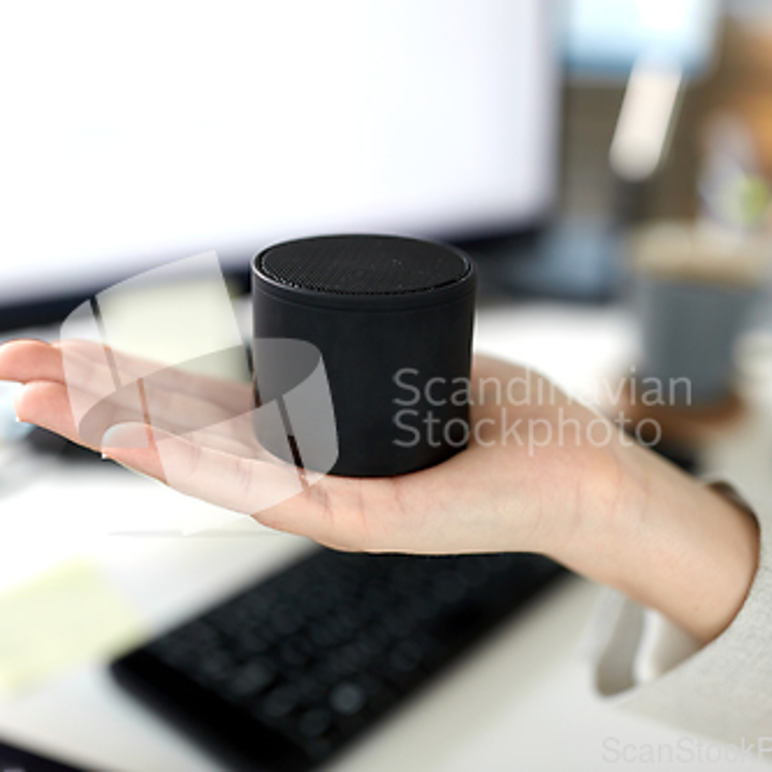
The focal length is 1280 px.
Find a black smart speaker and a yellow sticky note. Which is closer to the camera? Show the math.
Black smart speaker: at (374, 344), depth ≈ 37.9 cm
Yellow sticky note: at (47, 627), depth ≈ 52.1 cm
Depths: 37.9 < 52.1
Answer: black smart speaker
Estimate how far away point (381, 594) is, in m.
0.527
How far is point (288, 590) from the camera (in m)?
0.522
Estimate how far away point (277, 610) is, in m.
0.506
